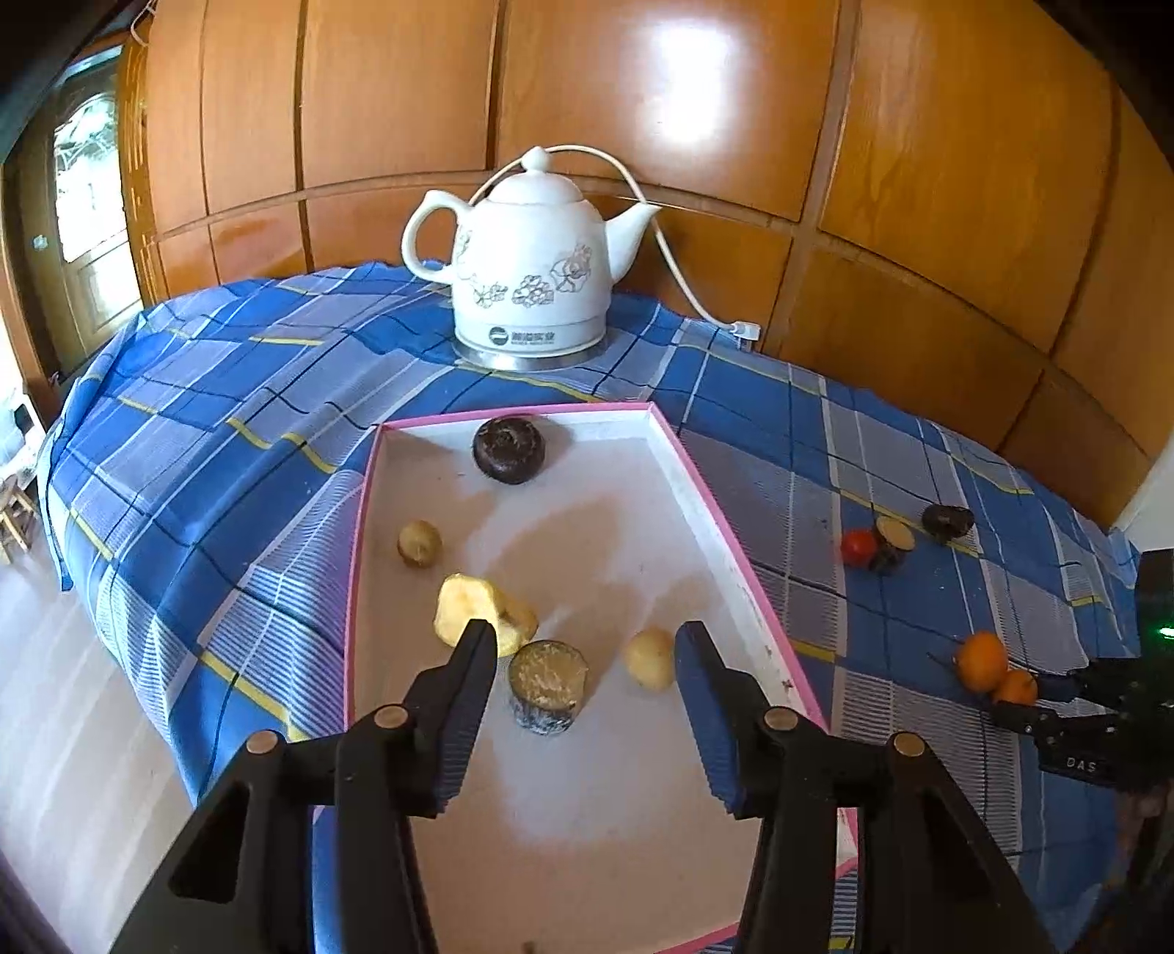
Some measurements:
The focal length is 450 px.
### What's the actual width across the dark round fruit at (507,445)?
The dark round fruit at (507,445) is roughly 44 millimetres across.

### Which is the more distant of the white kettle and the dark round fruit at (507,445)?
Measured from the camera, the farther of the white kettle and the dark round fruit at (507,445) is the white kettle.

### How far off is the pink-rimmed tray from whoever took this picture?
From the viewpoint of this photo, the pink-rimmed tray is 146 millimetres away.

